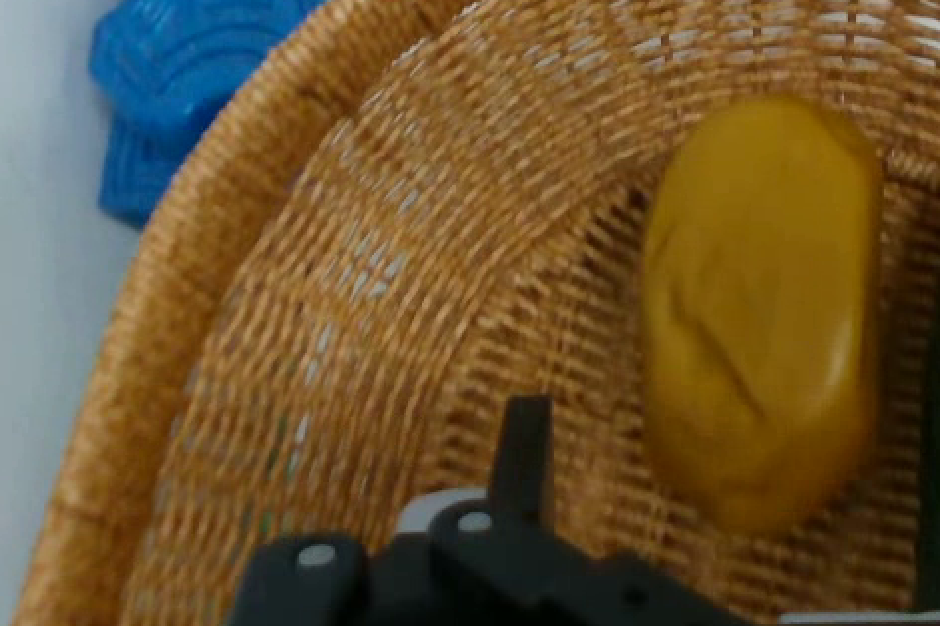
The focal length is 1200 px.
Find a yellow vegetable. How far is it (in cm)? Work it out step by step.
Pixel: (761, 240)
Edges: (756, 533), (764, 98)
Apparent size = √((764 - 756)² + (533 - 98)²) = 435 px
Real size ≈ 9.2 cm
Distance from the camera = focal length · real size / apparent size = 1200 · 9.2 / 435 = 25.4 cm
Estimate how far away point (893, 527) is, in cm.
27.5
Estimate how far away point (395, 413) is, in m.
0.295
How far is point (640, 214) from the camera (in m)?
0.303
